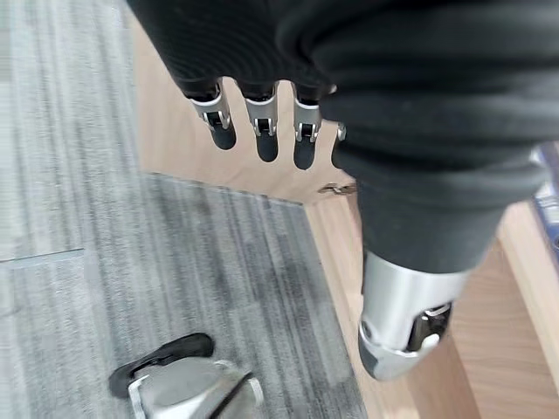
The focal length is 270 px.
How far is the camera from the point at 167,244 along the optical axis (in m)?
0.59

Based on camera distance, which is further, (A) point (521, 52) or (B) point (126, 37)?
(B) point (126, 37)

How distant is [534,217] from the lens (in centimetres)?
37.9

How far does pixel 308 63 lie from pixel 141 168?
634 millimetres

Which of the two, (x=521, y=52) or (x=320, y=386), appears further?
(x=320, y=386)

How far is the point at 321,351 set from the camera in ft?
2.24

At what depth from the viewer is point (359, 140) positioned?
0.06m

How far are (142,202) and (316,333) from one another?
51.1cm

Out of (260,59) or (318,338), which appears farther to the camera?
(318,338)

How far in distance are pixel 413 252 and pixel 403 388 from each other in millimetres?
781

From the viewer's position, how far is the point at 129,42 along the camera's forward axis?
0.67 meters

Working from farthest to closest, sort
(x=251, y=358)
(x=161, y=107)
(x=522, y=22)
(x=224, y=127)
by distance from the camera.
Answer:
(x=251, y=358) > (x=161, y=107) > (x=224, y=127) > (x=522, y=22)

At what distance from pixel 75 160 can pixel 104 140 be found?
0.232 feet

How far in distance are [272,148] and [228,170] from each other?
1.335ft

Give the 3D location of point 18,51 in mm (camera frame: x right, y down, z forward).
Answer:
(-554, -361, 561)

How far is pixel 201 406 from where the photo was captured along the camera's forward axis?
0.25 metres

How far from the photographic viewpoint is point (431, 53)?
0.145ft

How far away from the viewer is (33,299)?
0.47 meters

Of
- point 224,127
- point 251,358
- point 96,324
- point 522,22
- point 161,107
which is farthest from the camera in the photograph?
point 251,358

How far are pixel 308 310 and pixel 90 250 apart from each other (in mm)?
495

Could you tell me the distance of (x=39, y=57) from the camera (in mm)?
576

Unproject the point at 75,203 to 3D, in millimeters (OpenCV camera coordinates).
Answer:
(-407, -40, 534)

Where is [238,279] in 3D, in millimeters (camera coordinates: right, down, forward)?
(-108, 129, 636)
